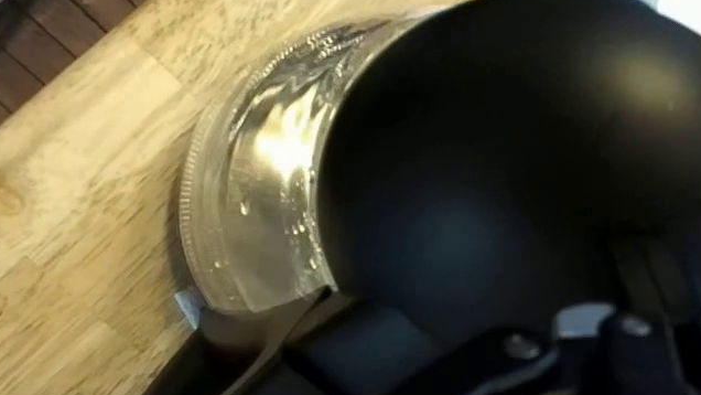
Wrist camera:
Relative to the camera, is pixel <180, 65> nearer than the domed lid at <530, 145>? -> No
